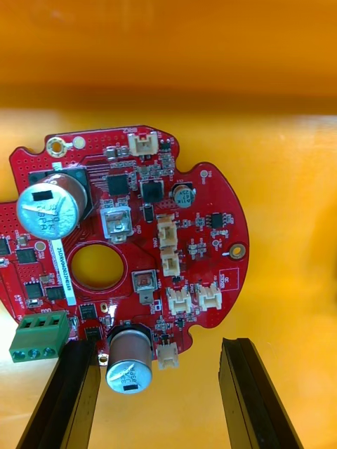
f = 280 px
### I'm curious how wide the small capacitor located at (x=54, y=206) is.
Roughly 15mm.

### In this picture, how far from the camera is the red circuit board?
Roughly 99mm.

### Tell me the distance between the camera and the small capacitor located at (x=54, y=206).
Roughly 72mm.

### What is the direct line distance between the small capacitor located at (x=54, y=206) and the red circuit board located at (x=208, y=257)?
Roughly 55mm.

